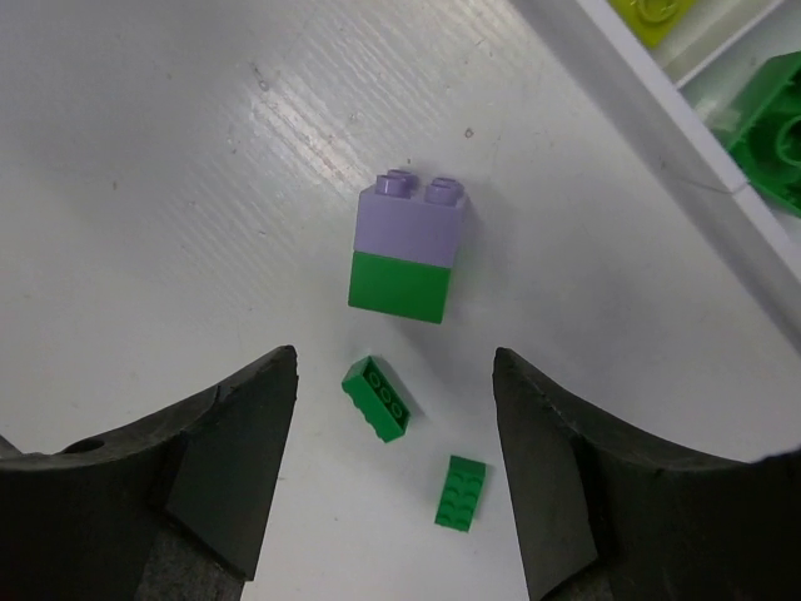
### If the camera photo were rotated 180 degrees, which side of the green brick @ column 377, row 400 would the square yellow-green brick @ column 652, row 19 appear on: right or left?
Left.

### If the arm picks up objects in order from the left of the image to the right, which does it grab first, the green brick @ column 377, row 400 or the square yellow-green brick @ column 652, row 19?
The green brick.

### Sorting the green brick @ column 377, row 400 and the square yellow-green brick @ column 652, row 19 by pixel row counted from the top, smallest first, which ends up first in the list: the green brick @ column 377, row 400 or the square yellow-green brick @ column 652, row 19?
The square yellow-green brick.

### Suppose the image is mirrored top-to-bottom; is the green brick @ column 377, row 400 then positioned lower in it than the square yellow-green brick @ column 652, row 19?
No.

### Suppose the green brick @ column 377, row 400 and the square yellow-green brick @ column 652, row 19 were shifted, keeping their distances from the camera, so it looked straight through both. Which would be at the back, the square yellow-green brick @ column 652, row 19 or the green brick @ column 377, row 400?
The green brick.

